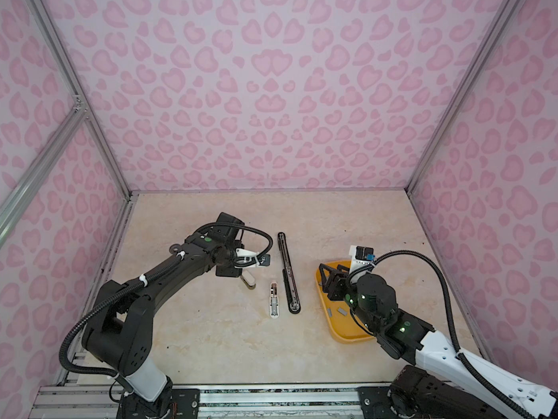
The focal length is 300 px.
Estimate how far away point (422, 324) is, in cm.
57.9
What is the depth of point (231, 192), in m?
1.248
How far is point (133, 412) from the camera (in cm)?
73.4
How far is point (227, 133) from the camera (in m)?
1.069
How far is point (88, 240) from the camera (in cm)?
100.5
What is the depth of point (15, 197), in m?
0.675
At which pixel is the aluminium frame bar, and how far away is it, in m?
(76, 112), 0.911 m
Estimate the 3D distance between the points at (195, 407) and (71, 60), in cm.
101.6
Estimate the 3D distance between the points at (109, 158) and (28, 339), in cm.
63.8
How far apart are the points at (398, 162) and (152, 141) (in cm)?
94.9
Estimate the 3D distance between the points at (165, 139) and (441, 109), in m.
0.961
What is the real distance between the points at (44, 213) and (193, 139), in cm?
52.4
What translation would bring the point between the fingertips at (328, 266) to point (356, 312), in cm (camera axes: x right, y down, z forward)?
2.5, 8.0, -14.2
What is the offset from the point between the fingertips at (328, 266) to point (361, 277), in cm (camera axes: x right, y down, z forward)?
2.2, -0.7, -17.9
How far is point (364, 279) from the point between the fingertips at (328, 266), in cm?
18.7
